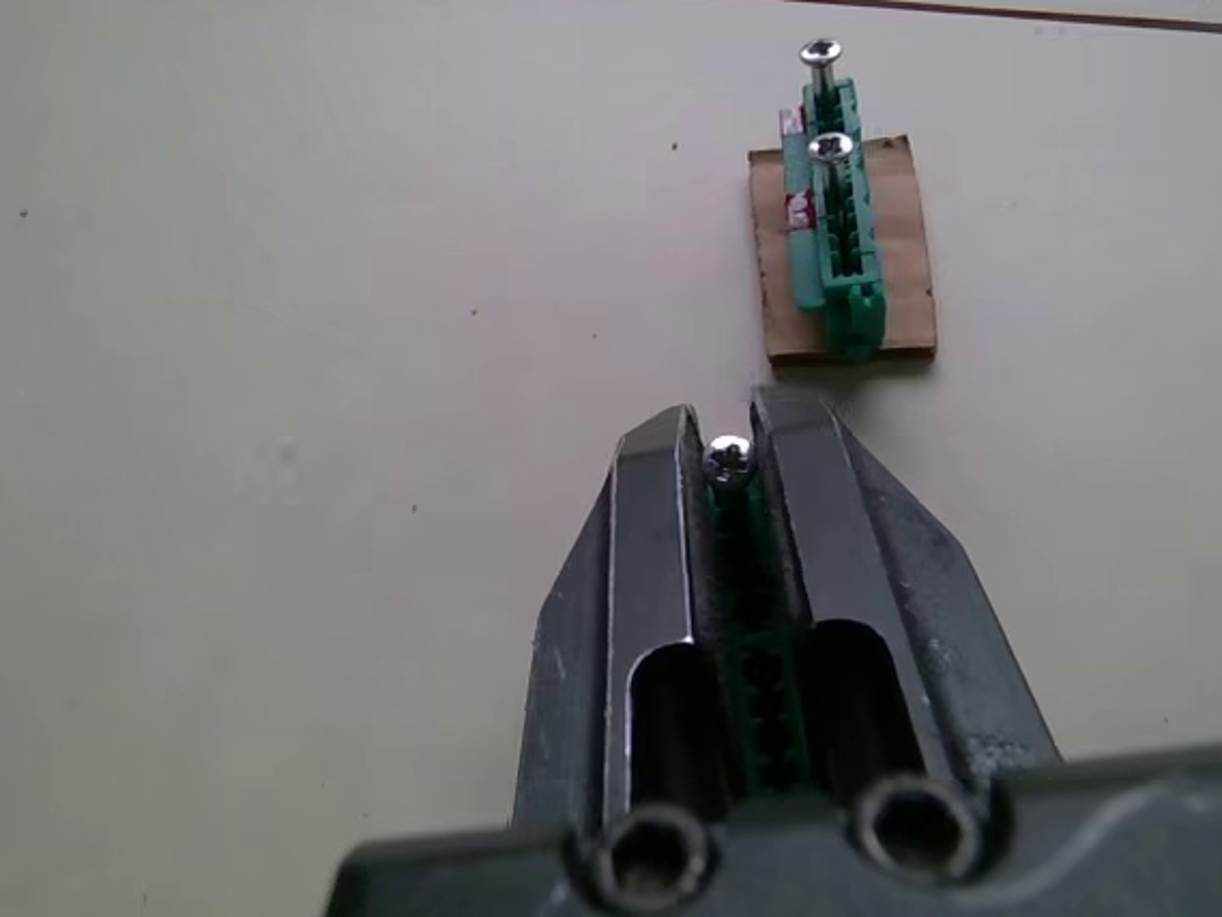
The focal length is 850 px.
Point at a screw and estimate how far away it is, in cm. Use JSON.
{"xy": [729, 464], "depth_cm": 9.7}
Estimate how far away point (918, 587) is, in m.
0.065
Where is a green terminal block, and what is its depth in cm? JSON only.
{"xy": [830, 217], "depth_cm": 12.3}
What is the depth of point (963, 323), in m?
0.131
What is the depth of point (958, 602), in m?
0.064
